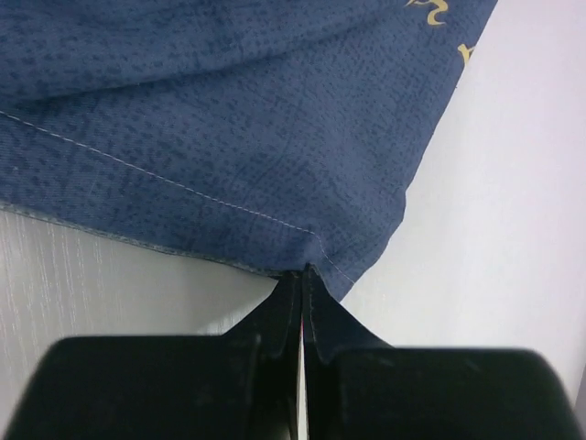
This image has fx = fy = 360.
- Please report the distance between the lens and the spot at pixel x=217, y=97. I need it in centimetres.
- The camera is 10.8 cm from the spot at pixel x=217, y=97.
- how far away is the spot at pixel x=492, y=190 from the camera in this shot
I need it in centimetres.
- Roughly 21.0 cm.
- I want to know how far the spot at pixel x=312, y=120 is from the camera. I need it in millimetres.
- That's 125 mm.
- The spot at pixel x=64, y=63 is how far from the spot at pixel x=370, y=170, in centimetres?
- It comes to 10.8 cm.
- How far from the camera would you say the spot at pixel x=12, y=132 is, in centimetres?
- Somewhere near 8.7 cm.
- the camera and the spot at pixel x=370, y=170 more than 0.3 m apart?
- no
